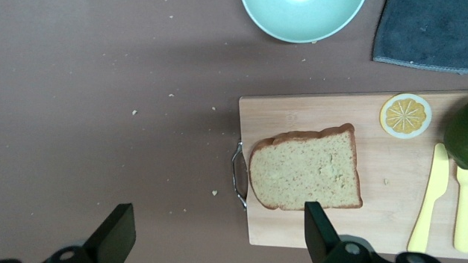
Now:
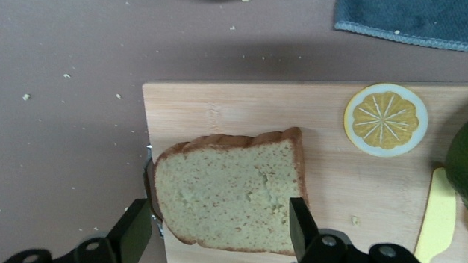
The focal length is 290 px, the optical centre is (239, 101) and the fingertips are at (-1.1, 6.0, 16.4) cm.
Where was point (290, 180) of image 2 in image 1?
[347, 157]
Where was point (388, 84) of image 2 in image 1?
[407, 93]
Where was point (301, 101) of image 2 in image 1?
[352, 106]
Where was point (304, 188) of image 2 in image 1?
[356, 162]
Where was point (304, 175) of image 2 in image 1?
[356, 154]
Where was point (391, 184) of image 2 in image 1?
[409, 155]
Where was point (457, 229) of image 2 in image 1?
[450, 180]
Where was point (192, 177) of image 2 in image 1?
[279, 161]
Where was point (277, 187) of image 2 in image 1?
[338, 163]
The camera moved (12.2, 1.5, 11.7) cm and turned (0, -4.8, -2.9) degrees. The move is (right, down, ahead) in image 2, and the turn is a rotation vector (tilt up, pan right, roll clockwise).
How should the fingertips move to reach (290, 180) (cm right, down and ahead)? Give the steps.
In image 1: (347, 157)
Lens distortion: small
With the camera's turn undone = (347, 157) rotated by (0, 4.8, 2.9) degrees = (372, 165)
Disparity in x = 372 − 290 = 82 px
Pixels from centre = 372 − 239 = 133 px
Depth = (focal length × move right − pixels from centre × move ahead) / disparity = (290 × 12.2 − 133 × 11.7) / 82 = (3538 − 1556.1) / 82 = 1981.9 / 82 = 24.2 cm
Right of the camera = (x − centre x) × depth / focal length = (290 − 239) × 24.2 / 290 = 4.3 cm
Down from the camera = (y − centre y) × depth / focal length = (180 − 101) × 24.2 / 290 = 6.6 cm
Offset = (right, down, depth) − fingertips = (4.3, 6.6, 24.2) − (-1.1, 6.0, 16.4) = (5.4, 0.6, 7.8) cm
Is that point where the fingertips would close? no
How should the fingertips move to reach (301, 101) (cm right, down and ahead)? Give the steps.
In image 1: (352, 106)
Lens distortion: small
With the camera's turn undone = (352, 106) rotated by (0, 4.8, 2.9) degrees = (381, 113)
Disparity in x = 381 − 301 = 80 px
Pixels from centre = 381 − 239 = 142 px
Depth = (focal length × move right − pixels from centre × move ahead) / disparity = (290 × 12.2 − 142 × 11.7) / 80 = (3538 − 1661.4) / 80 = 1876.6 / 80 = 23.5 cm
Right of the camera = (x − centre x) × depth / focal length = (301 − 239) × 23.5 / 290 = 5.0 cm
Down from the camera = (y − centre y) × depth / focal length = (101 − 101) × 23.5 / 290 = 0.0 cm
Offset = (right, down, depth) − fingertips = (5.0, 0.0, 23.5) − (-1.1, 6.0, 16.4) = (6.1, -6.0, 7.1) cm
Is that point where the fingertips would close? no
